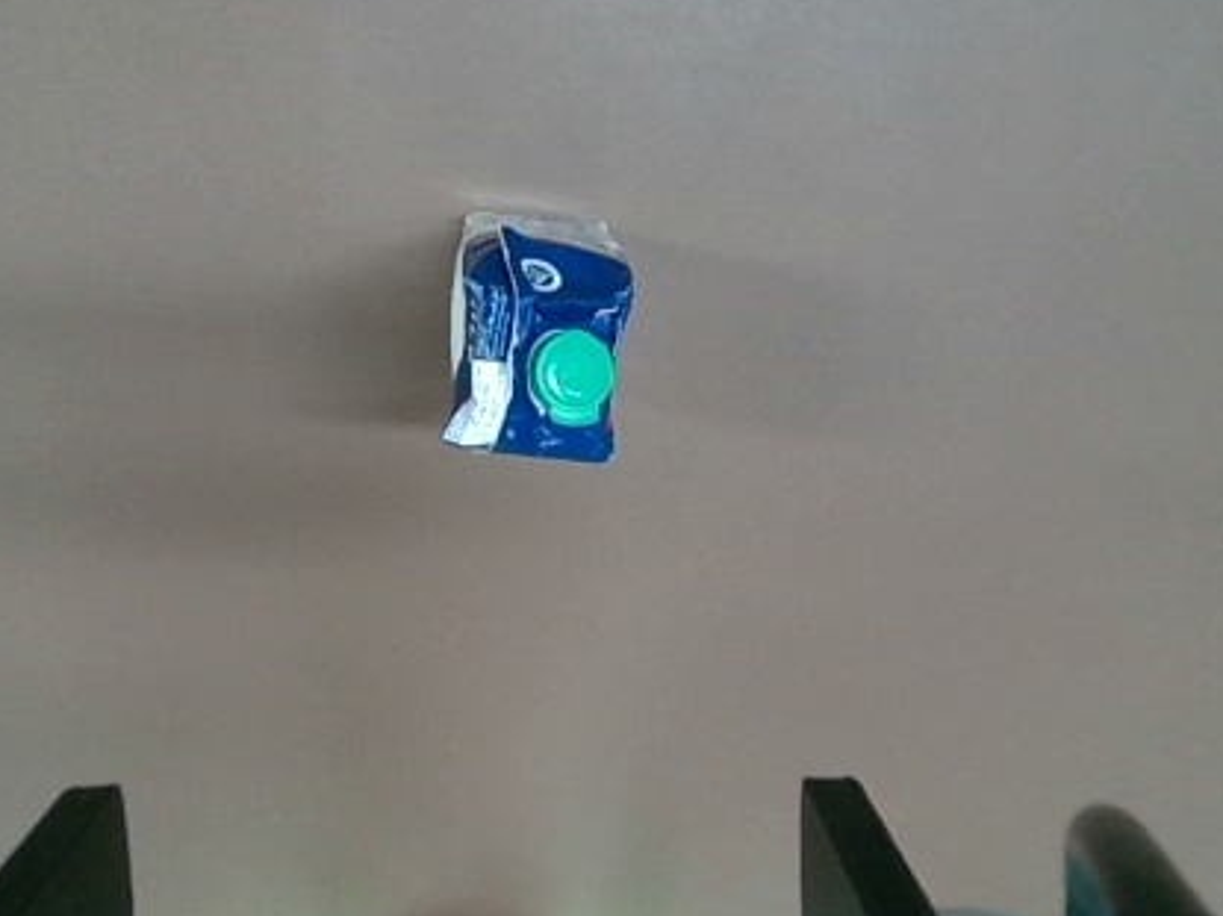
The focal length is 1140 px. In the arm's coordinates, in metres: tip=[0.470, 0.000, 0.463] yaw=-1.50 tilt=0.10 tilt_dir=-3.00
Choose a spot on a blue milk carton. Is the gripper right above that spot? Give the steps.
Blue milk carton: pixel (543, 284)
Going straight down, the gripper lands at: (497, 388)
Offset right in the picture ≈ 0.018 m
Offset up in the picture ≈ 0.036 m
Picture right, in the arm's axes = (cos(yaw), sin(yaw)) = (cos(-1.50), sin(-1.50)) = (0.071, -0.997)
Picture up, in the arm's axes = (-sin(yaw), cos(yaw)) = (0.997, 0.071)
Move = offset right × picture right + offset up × picture up = 0.018 × (0.071, -0.997) + 0.036 × (0.997, 0.071) = (0.037, -0.015) m
Target = tip + move = (0.470, 0.000) + (0.037, -0.015) = (0.507, -0.015) m
Distance to move = √(0.037² + (-0.015)²) = 0.040 m
Lined up (within 0.02 m)? 0.040 ≥ 0.02, so no
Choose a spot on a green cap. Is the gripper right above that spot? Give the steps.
Green cap: pixel (570, 366)
Going straight down, the gripper lands at: (497, 388)
Offset right in the picture ≈ 0.027 m
Offset up in the picture ≈ 0.007 m
Picture right, in the arm's axes = (cos(yaw), sin(yaw)) = (cos(-1.50), sin(-1.50)) = (0.071, -0.997)
Picture up, in the arm's axes = (-sin(yaw), cos(yaw)) = (0.997, 0.071)
Move = offset right × picture right + offset up × picture up = 0.027 × (0.071, -0.997) + 0.007 × (0.997, 0.071) = (0.009, -0.026) m
Target = tip + move = (0.470, 0.000) + (0.009, -0.026) = (0.479, -0.026) m
Distance to move = √(0.009² + (-0.026)²) = 0.028 m
Lined up (within 0.02 m)? 0.028 ≥ 0.02, so no
